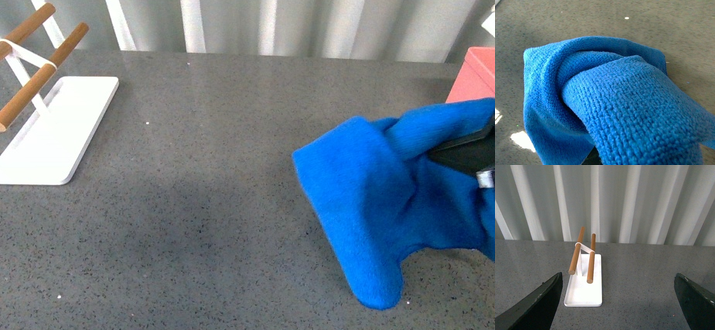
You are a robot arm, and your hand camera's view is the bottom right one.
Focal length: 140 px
the tray @ (583, 294) horizontal offset from tool tip	7.3 centimetres left
fingertip plane to the tray @ (583, 294)	21.6 centimetres
required vertical gripper shift to the tray @ (583, 294), wrist frame	25.7 centimetres down
